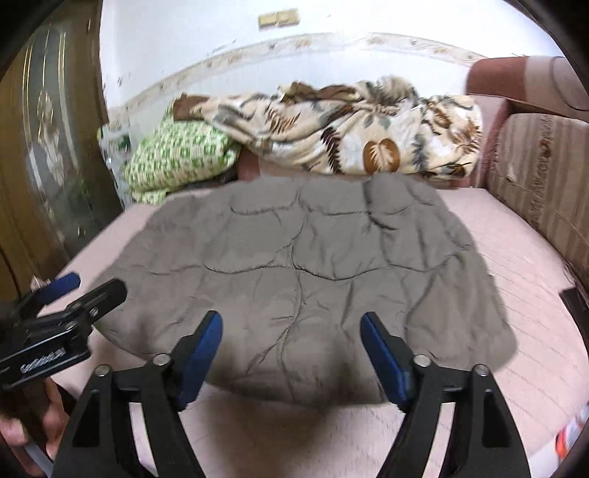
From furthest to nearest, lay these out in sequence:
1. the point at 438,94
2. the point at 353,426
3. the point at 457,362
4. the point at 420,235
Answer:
the point at 438,94
the point at 420,235
the point at 353,426
the point at 457,362

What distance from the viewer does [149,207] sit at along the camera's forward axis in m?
0.701

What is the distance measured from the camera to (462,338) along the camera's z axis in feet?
0.418

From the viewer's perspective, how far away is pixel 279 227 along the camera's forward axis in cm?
24.1

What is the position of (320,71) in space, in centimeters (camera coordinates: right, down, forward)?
(11.8, -73.6, 68.9)

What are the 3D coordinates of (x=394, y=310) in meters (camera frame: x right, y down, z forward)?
(0.084, 0.046, 0.165)

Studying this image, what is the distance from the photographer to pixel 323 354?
5.75 inches

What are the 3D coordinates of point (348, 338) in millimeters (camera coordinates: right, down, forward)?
(41, 61, 152)

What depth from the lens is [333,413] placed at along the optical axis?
16.3cm

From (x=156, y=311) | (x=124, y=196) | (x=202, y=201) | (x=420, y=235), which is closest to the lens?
(x=156, y=311)

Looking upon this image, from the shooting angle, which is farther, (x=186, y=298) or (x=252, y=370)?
(x=186, y=298)

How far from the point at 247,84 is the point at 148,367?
104.5cm

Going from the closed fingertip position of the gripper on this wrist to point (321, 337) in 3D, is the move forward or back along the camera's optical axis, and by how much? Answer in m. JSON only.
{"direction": "forward", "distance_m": 0.026}

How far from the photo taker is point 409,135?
1.686 ft

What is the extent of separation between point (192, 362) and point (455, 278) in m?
0.213

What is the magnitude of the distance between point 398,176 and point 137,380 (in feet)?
1.154

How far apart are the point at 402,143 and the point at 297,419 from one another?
2.160 feet

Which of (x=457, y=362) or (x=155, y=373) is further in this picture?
(x=457, y=362)

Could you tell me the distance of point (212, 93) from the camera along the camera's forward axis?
796mm

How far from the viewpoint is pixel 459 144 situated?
0.487 m

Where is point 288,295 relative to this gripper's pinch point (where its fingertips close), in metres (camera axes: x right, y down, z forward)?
(-0.003, -0.003, 0.053)

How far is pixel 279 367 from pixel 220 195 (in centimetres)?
25.9

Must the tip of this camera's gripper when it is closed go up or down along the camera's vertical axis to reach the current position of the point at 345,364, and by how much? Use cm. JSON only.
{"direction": "down", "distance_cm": 4.0}

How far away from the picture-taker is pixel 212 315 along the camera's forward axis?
0.103 meters

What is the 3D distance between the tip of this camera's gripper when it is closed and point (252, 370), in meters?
0.060

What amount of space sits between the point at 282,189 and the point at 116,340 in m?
0.287
